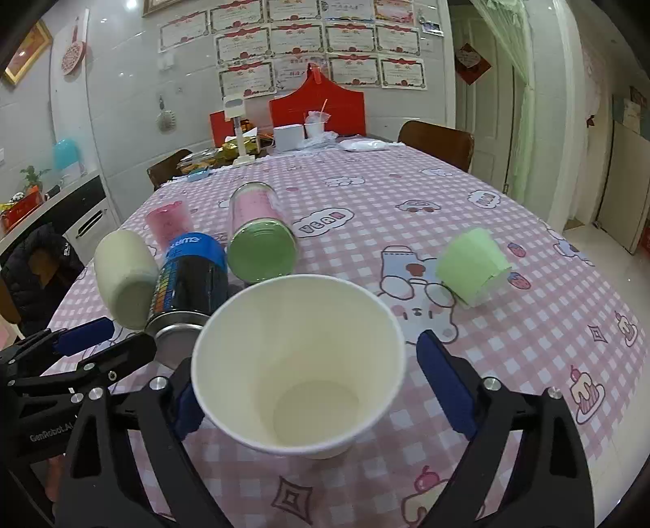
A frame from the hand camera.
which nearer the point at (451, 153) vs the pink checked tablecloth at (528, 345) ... pink checked tablecloth at (528, 345)
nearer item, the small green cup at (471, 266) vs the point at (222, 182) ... small green cup at (471, 266)
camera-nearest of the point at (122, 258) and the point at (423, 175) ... point at (122, 258)
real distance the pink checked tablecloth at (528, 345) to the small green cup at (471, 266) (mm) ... 88
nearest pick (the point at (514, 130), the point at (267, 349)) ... point at (267, 349)
